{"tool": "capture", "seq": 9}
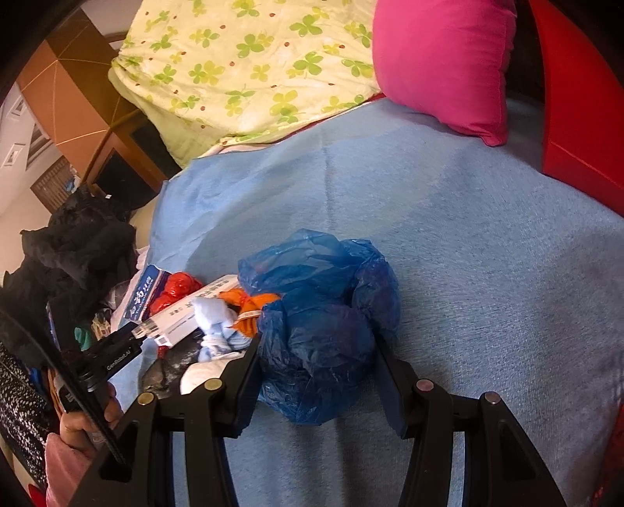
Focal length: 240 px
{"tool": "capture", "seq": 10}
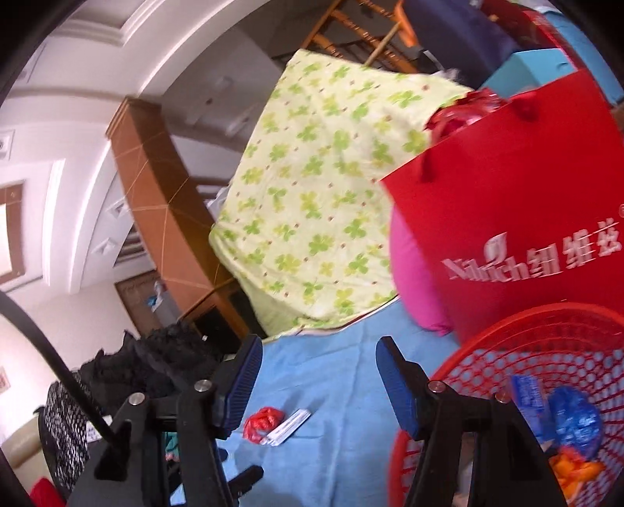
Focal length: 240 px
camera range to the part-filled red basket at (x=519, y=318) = 0.17 m.
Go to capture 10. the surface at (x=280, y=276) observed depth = 1.22 m.
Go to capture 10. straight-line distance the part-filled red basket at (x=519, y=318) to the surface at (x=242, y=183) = 1.39 m.
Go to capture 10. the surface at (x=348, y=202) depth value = 1.08 m.
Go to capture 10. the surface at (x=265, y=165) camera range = 1.20 m.
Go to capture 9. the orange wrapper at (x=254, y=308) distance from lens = 0.19 m.
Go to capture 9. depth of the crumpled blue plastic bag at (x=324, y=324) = 0.10 m.
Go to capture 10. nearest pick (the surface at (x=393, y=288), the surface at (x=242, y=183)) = The surface at (x=393, y=288).
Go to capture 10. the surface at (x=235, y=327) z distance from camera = 1.25 m.
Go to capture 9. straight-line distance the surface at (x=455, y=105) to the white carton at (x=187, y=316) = 0.38 m.
